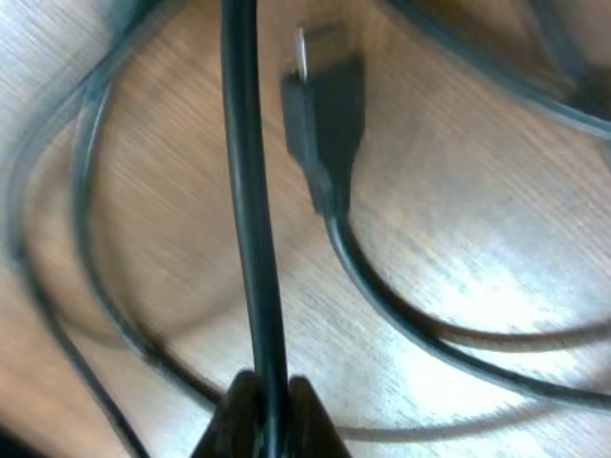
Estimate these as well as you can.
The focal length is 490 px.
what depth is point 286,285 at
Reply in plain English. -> It's roughly 16.7cm from the lens.
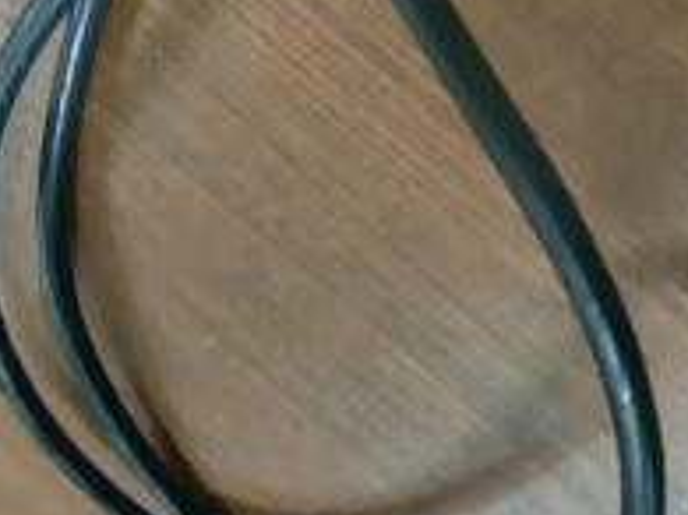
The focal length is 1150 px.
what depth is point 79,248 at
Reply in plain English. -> It's roughly 22.7cm from the lens.
